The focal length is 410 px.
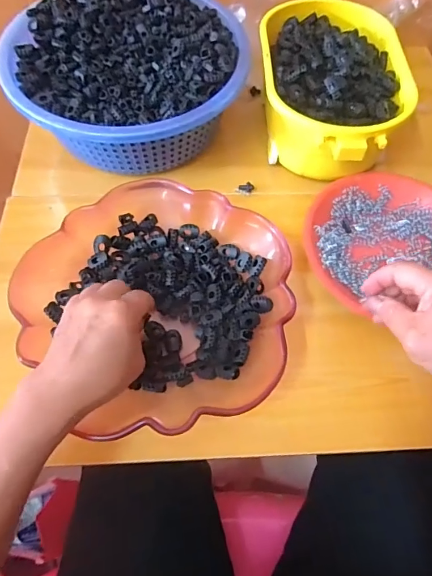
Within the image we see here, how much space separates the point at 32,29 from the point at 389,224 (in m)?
0.477

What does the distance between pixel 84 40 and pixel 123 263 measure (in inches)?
10.59

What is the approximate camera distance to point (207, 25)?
475 millimetres

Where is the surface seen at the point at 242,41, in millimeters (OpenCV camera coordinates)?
(32, -290, 473)

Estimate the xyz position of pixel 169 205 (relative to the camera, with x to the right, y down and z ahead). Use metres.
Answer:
(-0.050, -0.089, 0.441)

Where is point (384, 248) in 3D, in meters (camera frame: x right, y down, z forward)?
(0.192, -0.046, 0.460)

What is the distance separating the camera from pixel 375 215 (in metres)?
0.481

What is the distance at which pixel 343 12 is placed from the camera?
20.12 inches

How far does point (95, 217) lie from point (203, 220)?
4.40 inches

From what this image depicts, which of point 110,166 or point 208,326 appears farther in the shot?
point 110,166

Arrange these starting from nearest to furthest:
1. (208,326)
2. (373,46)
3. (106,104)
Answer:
(208,326)
(106,104)
(373,46)

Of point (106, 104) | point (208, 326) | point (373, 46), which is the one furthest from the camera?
point (373, 46)

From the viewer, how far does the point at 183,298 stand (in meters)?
0.410

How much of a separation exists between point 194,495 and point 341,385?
21.9 centimetres

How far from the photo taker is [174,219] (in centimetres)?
44.7

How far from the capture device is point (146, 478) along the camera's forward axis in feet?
1.575

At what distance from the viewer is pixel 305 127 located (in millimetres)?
427

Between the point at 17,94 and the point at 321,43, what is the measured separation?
0.355 m

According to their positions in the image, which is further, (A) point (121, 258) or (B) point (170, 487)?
(B) point (170, 487)

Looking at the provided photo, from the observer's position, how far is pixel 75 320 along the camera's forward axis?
0.310 metres

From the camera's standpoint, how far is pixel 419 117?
0.573 metres

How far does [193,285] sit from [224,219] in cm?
7.8
